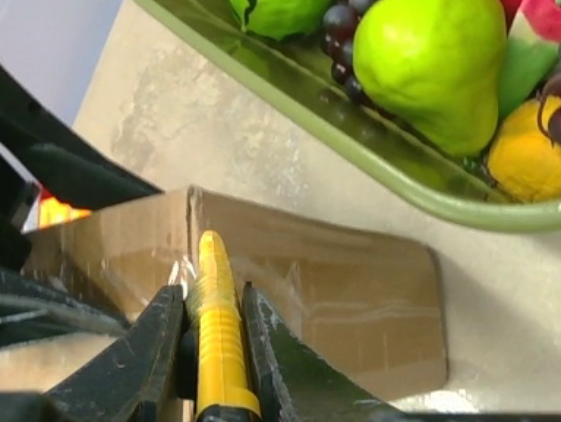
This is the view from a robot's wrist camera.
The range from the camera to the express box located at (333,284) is 10.9 inches.
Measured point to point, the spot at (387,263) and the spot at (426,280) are 1.9 inches apart.
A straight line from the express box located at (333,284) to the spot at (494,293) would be 5.4 inches long.
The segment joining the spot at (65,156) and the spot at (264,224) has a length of 3.8 inches.
